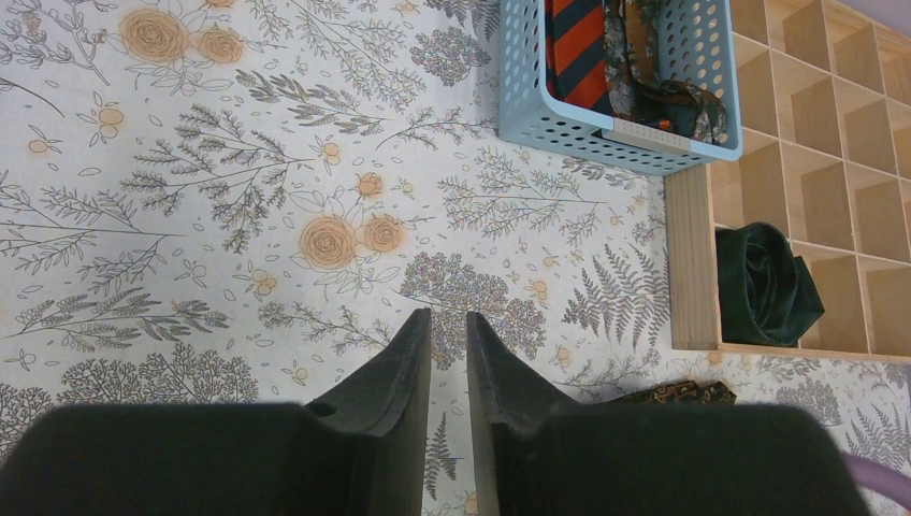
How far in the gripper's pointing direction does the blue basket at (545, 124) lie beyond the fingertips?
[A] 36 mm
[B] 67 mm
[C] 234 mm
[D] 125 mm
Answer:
C
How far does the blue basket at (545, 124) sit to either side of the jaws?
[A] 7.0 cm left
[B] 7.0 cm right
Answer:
B
